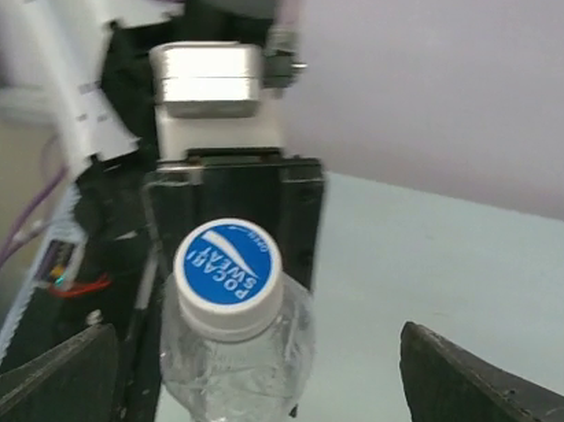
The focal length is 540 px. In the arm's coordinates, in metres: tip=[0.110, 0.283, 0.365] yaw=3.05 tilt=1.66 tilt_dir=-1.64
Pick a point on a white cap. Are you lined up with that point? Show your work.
White cap: pixel (229, 263)
Spot straight below the gripper: (257, 333)
Error right in the picture ≈ -0.010 m
Error up in the picture ≈ 0.013 m
Picture right, in the arm's axes = (cos(yaw), sin(yaw)) = (cos(3.05), sin(3.05)) = (-0.996, 0.091)
Picture up, in the arm's axes = (-sin(yaw), cos(yaw)) = (-0.091, -0.996)
Move = error right × picture right + error up × picture up = -0.010 × (-0.996, 0.091) + 0.013 × (-0.091, -0.996) = (0.009, -0.014) m
New position = tip + move = (0.110, 0.283) + (0.009, -0.014) = (0.119, 0.269) m
Distance to move = √(0.009² + (-0.014)²) = 0.017 m
Lined up (within 0.02 m)? 0.017 < 0.02, so yes
